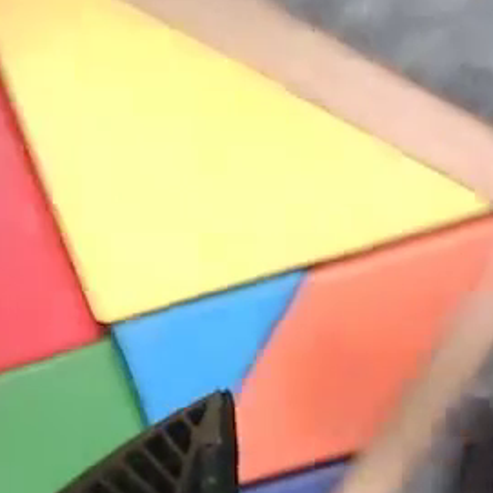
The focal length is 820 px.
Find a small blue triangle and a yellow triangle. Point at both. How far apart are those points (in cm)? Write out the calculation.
Small blue triangle: pixel (190, 350), depth ≈ 15.8 cm
Yellow triangle: pixel (199, 181), depth ≈ 14.9 cm
Gap in the image plane ≈ 3.1 cm
Depth gap = 15.8 − 14.9 = 0.9 cm
Distance = √(gap in the image plane² + depth gap²) = √(3.1² + 0.9²) = 3.2 cm
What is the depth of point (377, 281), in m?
0.153
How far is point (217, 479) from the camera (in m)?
0.117
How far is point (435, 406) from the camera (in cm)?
16.1
